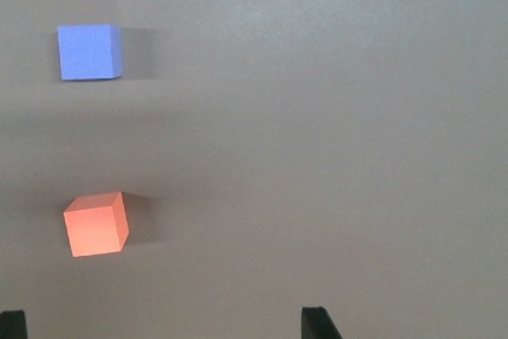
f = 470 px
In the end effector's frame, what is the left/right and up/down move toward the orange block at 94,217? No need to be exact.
Left: 11 cm; down: 7 cm
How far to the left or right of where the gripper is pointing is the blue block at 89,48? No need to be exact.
Left: 10 cm
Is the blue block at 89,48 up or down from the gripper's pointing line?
Up
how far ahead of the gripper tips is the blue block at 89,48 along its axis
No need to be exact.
About 38 cm
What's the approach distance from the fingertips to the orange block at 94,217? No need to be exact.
About 40 cm
